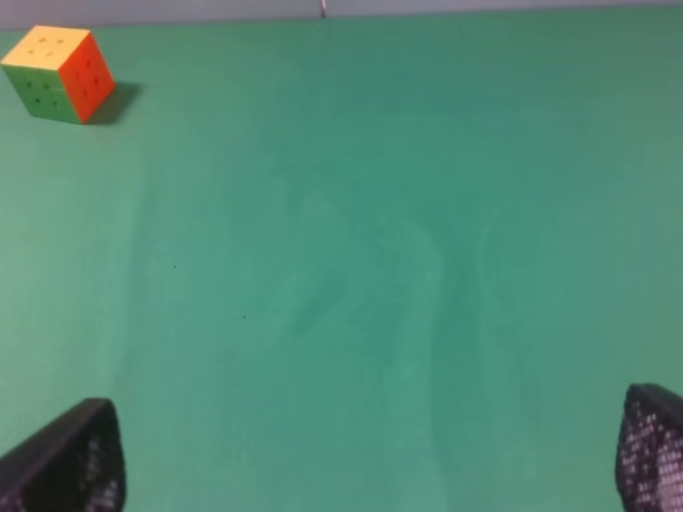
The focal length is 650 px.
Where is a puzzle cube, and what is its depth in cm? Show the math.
Pixel: (59, 73)
Opposite edges: (33, 28), (89, 121)
Size in the image = sqrt((89 - 33)**2 + (121 - 28)**2) = 109 px
True size ~ 9.0 cm
Depth = focal length * true size / size in the image = 650 * 9.0 / 109 = 53.7 cm
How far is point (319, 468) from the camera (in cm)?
36.2
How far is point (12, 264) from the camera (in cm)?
47.0
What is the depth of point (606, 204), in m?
0.48
